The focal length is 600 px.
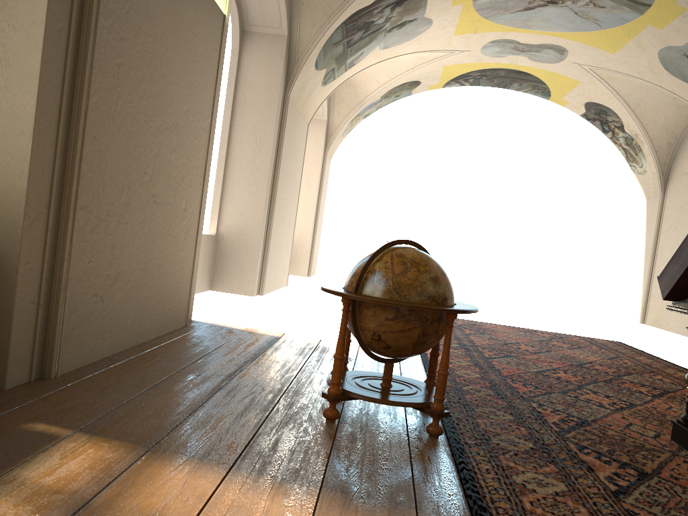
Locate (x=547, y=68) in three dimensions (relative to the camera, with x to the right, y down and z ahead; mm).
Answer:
(6216, -6150, 18160)

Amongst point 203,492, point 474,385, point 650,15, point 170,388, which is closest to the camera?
point 203,492

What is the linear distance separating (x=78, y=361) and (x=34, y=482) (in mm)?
2247

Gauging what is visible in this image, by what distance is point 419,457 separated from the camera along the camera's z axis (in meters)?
3.98

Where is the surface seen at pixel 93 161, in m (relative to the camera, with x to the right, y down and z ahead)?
(-2.01, -0.87, 4.78)

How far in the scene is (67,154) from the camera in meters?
4.51

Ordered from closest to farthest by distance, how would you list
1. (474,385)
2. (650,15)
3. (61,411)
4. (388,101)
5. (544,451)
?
(61,411)
(544,451)
(474,385)
(650,15)
(388,101)

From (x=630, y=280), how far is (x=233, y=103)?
51.3ft

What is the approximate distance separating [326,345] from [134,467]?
15.0 ft

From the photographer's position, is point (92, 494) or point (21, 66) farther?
point (21, 66)

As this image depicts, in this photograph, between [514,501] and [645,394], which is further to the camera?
[645,394]

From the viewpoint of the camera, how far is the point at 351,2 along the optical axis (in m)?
11.4

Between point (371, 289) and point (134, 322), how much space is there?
2848mm

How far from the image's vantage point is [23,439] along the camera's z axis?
3375 millimetres

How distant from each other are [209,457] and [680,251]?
13.7 feet

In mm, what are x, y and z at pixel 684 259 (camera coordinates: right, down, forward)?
(2850, -86, 4979)

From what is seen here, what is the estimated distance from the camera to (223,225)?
12.0 m

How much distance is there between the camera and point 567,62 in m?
17.3

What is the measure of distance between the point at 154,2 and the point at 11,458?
4180 millimetres

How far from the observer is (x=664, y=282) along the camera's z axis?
528 cm

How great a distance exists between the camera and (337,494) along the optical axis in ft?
10.6

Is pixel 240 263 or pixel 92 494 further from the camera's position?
pixel 240 263

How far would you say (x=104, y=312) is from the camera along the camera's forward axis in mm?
5355
